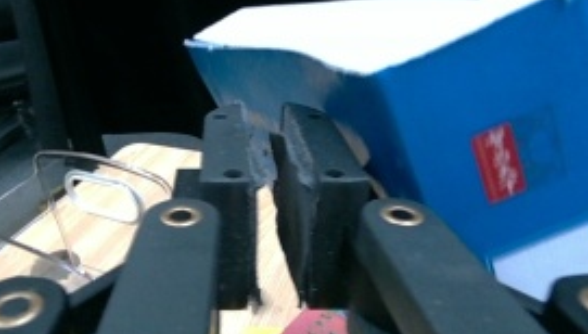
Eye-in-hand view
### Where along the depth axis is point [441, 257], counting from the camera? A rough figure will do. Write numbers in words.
seven centimetres

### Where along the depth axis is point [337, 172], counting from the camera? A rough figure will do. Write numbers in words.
nine centimetres

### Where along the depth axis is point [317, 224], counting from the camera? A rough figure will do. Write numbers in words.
nine centimetres

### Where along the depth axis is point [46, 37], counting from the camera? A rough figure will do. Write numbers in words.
one hundred thirty-one centimetres

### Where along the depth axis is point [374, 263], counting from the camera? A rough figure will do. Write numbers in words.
seven centimetres

